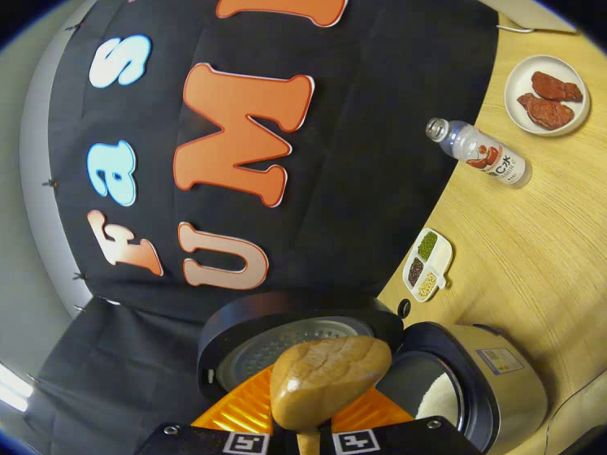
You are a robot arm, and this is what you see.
If I'm looking through this camera, how far away is the spot at pixel column 390, row 103? Use centimetres. Roughly is fine.
Answer: Approximately 48 cm.
Of the spot at pixel column 127, row 310 and the spot at pixel column 314, row 103, which sits deeper in the scene?
Answer: I think the spot at pixel column 127, row 310.
Estimate the camera's range to the spot at pixel column 225, row 301. Use centimetres. Roughly is fine.
Answer: I'd estimate 86 cm.
